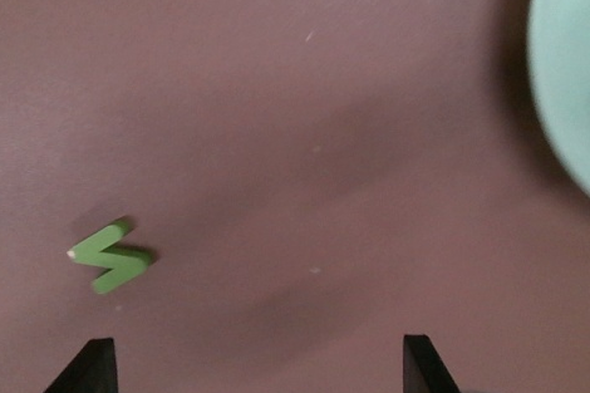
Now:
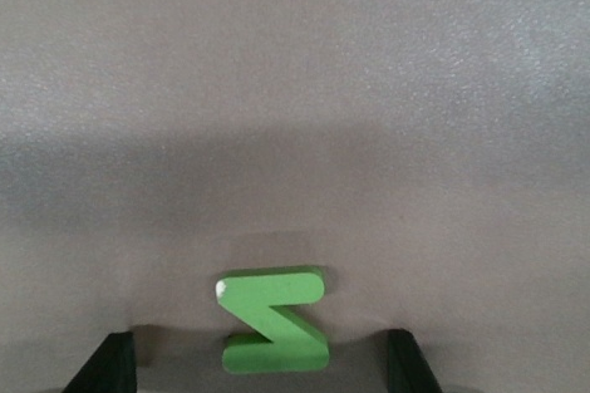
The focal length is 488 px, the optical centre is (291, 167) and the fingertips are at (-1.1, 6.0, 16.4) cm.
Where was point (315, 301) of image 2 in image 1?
[121, 238]
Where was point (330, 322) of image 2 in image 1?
[143, 243]
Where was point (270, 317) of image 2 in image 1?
[104, 257]
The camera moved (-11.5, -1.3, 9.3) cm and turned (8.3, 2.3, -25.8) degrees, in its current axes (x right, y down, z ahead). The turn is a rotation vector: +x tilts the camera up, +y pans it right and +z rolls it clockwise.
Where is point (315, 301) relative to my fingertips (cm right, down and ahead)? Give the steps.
Same point in image 1: (121, 238)
Lens distortion: small
With the camera's turn undone = (121, 238) rotated by (-8.3, -2.3, 25.8) degrees = (65, 222)
Parallax in x = 65 - 315 = -250 px
Pixels from centre = 65 - 291 = -226 px
Depth = (focal length * move right - pixels from centre * move ahead) / parallax = (488 * (-11.5) - (-226) * 9.3) / (-250) = (-5612 - (-2101.8)) / (-250) = -3510.2 / (-250) = 14.0 cm
Right of the camera = (x - centre x) * depth / focal length = (315 - 291) * 14.0 / 488 = 0.7 cm
Down from the camera = (y - centre y) * depth / focal length = (301 - 167) * 14.0 / 488 = 3.8 cm
From the fingertips = (right, down, depth) - fingertips = (0.7, 3.8, 14.0) - (-1.1, 6.0, 16.4) = (1.8, -2.2, -2.4) cm
Between the fingers? no
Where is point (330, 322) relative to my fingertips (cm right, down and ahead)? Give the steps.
Same point in image 1: (143, 243)
Lens distortion: small
With the camera's turn undone = (143, 243) rotated by (-8.3, -2.3, 25.8) degrees = (83, 236)
Parallax in x = 83 - 330 = -247 px
Pixels from centre = 83 - 291 = -208 px
Depth = (focal length * move right - pixels from centre * move ahead) / parallax = (488 * (-11.5) - (-208) * 9.3) / (-247) = (-5612 - (-1934.4)) / (-247) = -3677.6 / (-247) = 14.9 cm
Right of the camera = (x - centre x) * depth / focal length = (330 - 291) * 14.9 / 488 = 1.2 cm
Down from the camera = (y - centre y) * depth / focal length = (322 - 167) * 14.9 / 488 = 4.7 cm
From the fingertips = (right, down, depth) - fingertips = (1.2, 4.7, 14.9) - (-1.1, 6.0, 16.4) = (2.3, -1.3, -1.5) cm
Between the fingers? maybe
